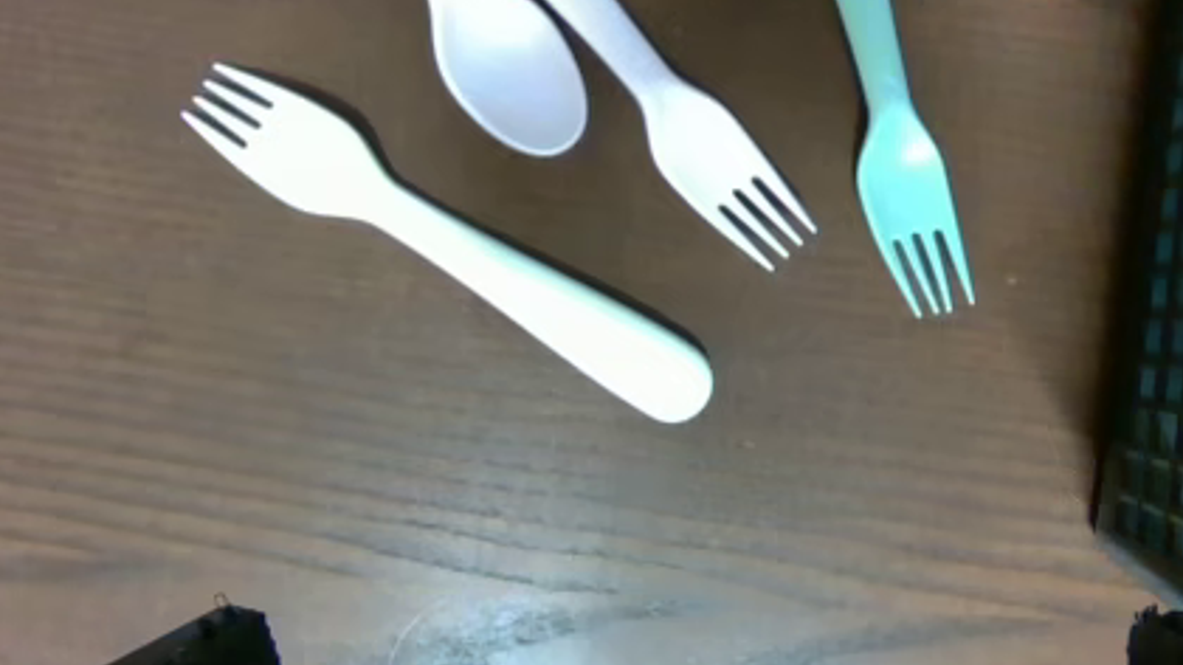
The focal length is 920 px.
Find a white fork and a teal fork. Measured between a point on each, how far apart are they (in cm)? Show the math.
White fork: pixel (283, 139), depth ≈ 24.4 cm
Teal fork: pixel (902, 184), depth ≈ 25.7 cm
Gap across the image ≈ 16.9 cm
Depth gap = 25.7 - 24.4 = 1.3 cm
Total distance = √(gap across the image² + depth gap²) = √(16.9² + 1.3²) = 16.9 cm
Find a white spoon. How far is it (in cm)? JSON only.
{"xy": [508, 69], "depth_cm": 24.8}
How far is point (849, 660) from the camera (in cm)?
26.2
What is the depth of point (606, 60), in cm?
25.3
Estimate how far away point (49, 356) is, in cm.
24.0
